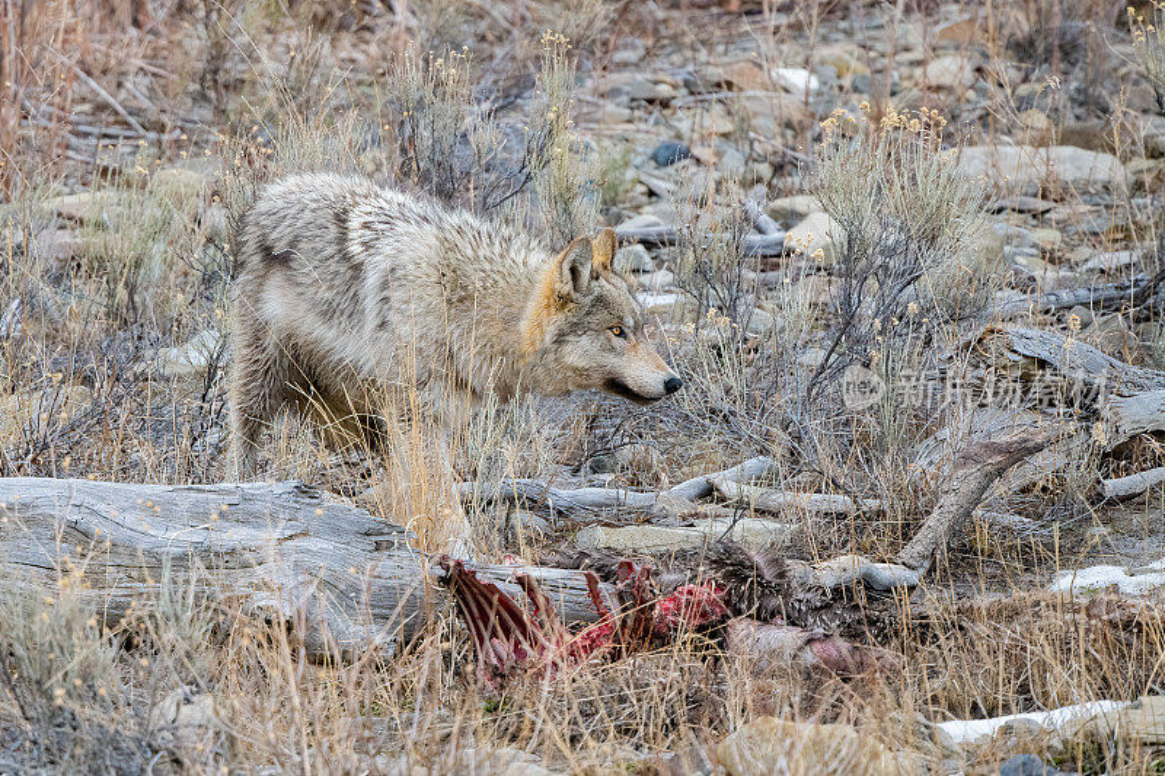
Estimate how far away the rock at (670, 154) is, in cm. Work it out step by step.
Edges: (650, 160), (688, 146)
Actual size ~ 36.5 cm
Size in pixels = sqrt((688 - 650)**2 + (160 - 146)**2) = 40 px
Focal length ~ 2400 px
Distance = focal length * actual size / size in pixels = 2400 * 36.5 / 40 = 2190.0 cm
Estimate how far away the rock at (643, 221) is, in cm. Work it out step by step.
Edges: (615, 228), (664, 223)
Actual size ~ 38.4 cm
Size in pixels = sqrt((664 - 615)**2 + (228 - 223)**2) = 49 px
Distance = focal length * actual size / size in pixels = 2400 * 38.4 / 49 = 1880.8 cm
